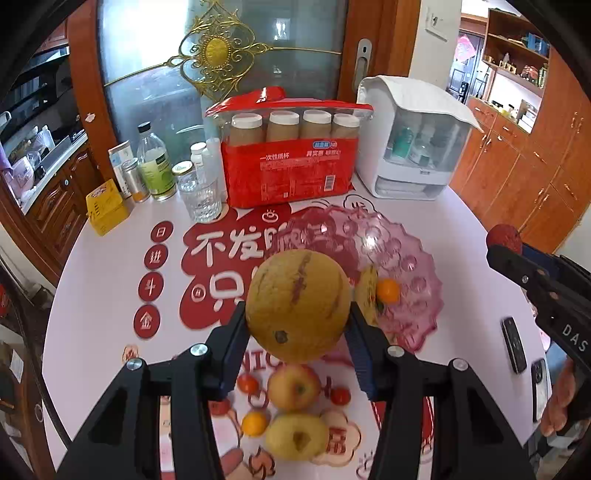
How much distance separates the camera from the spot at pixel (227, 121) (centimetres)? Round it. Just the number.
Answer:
34
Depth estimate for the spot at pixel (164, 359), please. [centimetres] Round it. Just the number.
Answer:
27
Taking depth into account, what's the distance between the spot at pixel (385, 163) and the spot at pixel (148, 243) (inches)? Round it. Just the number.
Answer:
21
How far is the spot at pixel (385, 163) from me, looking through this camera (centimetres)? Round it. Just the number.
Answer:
44
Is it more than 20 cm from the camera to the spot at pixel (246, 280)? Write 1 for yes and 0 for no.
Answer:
1
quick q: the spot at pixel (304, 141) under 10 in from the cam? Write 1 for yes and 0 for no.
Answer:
0
